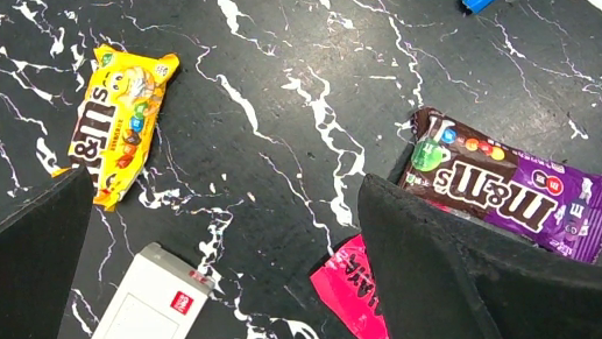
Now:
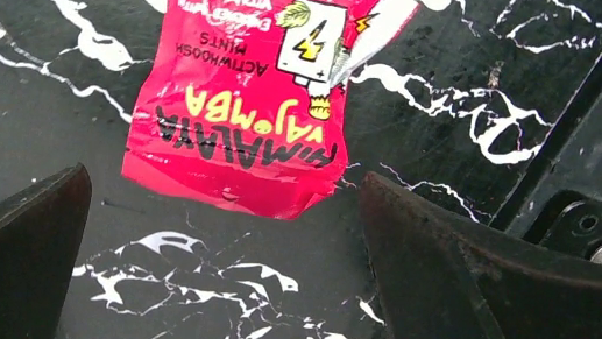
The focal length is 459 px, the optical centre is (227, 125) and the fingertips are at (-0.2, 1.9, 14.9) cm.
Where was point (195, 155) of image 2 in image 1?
[354, 290]
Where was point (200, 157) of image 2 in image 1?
[356, 293]
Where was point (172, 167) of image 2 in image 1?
[339, 289]
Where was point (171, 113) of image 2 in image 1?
[358, 261]
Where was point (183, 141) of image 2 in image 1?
[353, 279]
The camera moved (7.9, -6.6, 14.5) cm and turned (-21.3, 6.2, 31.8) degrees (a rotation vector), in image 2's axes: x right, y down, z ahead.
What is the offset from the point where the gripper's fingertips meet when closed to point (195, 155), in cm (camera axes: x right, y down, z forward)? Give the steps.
Match in image 1: (354, 290)
Lens distortion: small
With the camera's turn undone = (354, 290) rotated by (21.3, -6.2, -31.8) degrees = (319, 47)
Parallax in x = 319 - 195 = 124 px
Pixels from centre = 319 - 227 = 92 px
Depth = (focal length · move right - pixels from centre · move ahead) / parallax = (459 · 7.9 - 92 · 14.5) / 124 = (3626.1 - 1334) / 124 = 2292.1 / 124 = 18.5 cm
Right of the camera = (x - centre x) · depth / focal length = (195 - 227) · 18.5 / 459 = -1.3 cm
Down from the camera = (y - centre y) · depth / focal length = (155 - 125) · 18.5 / 459 = 1.2 cm
From the fingertips = (right, down, depth) - fingertips = (-1.3, 1.2, 18.5) - (-0.2, 1.9, 14.9) = (-1.1, -0.7, 3.6) cm
Between the fingers? no
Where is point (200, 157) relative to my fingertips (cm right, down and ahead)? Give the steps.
Match in image 1: (356, 293)
Lens distortion: small
With the camera's turn undone = (356, 293) rotated by (21.3, -6.2, -31.8) degrees = (322, 48)
Parallax in x = 322 - 200 = 122 px
Pixels from centre = 322 - 227 = 95 px
Depth = (focal length · move right - pixels from centre · move ahead) / parallax = (459 · 7.9 - 95 · 14.5) / 122 = (3626.1 - 1377.5) / 122 = 2248.6 / 122 = 18.4 cm
Right of the camera = (x - centre x) · depth / focal length = (200 - 227) · 18.4 / 459 = -1.1 cm
Down from the camera = (y - centre y) · depth / focal length = (157 - 125) · 18.4 / 459 = 1.3 cm
From the fingertips = (right, down, depth) - fingertips = (-1.1, 1.3, 18.4) - (-0.2, 1.9, 14.9) = (-0.9, -0.6, 3.5) cm
Between the fingers? no
